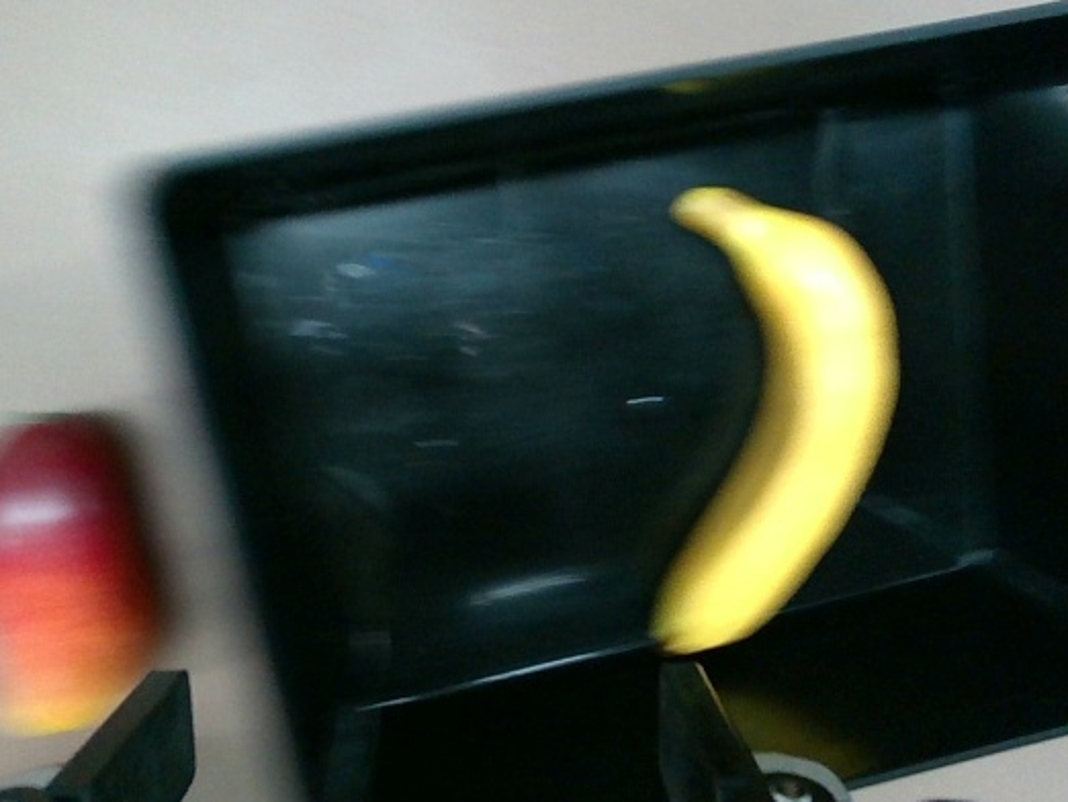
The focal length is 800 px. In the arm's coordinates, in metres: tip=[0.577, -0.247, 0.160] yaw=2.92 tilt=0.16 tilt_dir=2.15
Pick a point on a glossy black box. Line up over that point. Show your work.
Glossy black box: at (293, 502)
Going straight down, the gripper lands at: (408, 458)
Error right in the picture ≈ -0.048 m
Error up in the picture ≈ -0.016 m
Picture right, in the arm's axes = (cos(yaw), sin(yaw)) = (cos(2.92), sin(2.92)) = (-0.976, 0.220)
Picture up, in the arm's axes = (-sin(yaw), cos(yaw)) = (-0.220, -0.976)
Move = error right * picture right + error up * picture up = -0.048 * (-0.976, 0.220) + (-0.016) * (-0.220, -0.976) = (0.050, 0.005) m
Target = tip + move = (0.577, -0.247) + (0.050, 0.005) = (0.627, -0.242) m
Length of the move = sqrt(0.050^2 + 0.005^2) = 0.050 m
Lined up already (within 0.02 m)? 0.050 >= 0.02, so no
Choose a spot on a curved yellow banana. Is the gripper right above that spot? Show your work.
Curved yellow banana: at (792, 418)
Going straight down, the gripper lands at: (408, 458)
Error right in the picture ≈ 0.149 m
Error up in the picture ≈ 0.017 m
Picture right, in the arm's axes = (cos(yaw), sin(yaw)) = (cos(2.92), sin(2.92)) = (-0.976, 0.220)
Picture up, in the arm's axes = (-sin(yaw), cos(yaw)) = (-0.220, -0.976)
Move = error right * picture right + error up * picture up = 0.149 * (-0.976, 0.220) + 0.017 * (-0.220, -0.976) = (-0.149, 0.016) m
Target = tip + move = (0.577, -0.247) + (-0.149, 0.016) = (0.428, -0.231) m
Length of the move = sqrt((-0.149)^2 + 0.016^2) = 0.150 m
Lined up (within 0.02 m)? 0.150 >= 0.02, so no
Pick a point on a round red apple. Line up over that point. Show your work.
Round red apple: at (52, 571)
Going straight down, the gripper lands at: (408, 458)
Error right in the picture ≈ -0.122 m
Error up in the picture ≈ -0.017 m
Picture right, in the arm's axes = (cos(yaw), sin(yaw)) = (cos(2.92), sin(2.92)) = (-0.976, 0.220)
Picture up, in the arm's axes = (-sin(yaw), cos(yaw)) = (-0.220, -0.976)
Move = error right * picture right + error up * picture up = -0.122 * (-0.976, 0.220) + (-0.017) * (-0.220, -0.976) = (0.123, -0.010) m
Target = tip + move = (0.577, -0.247) + (0.123, -0.010) = (0.700, -0.257) m
Length of the move = sqrt(0.123^2 + (-0.010)^2) = 0.123 m
Lined up already (within 0.02 m)? 0.123 >= 0.02, so no
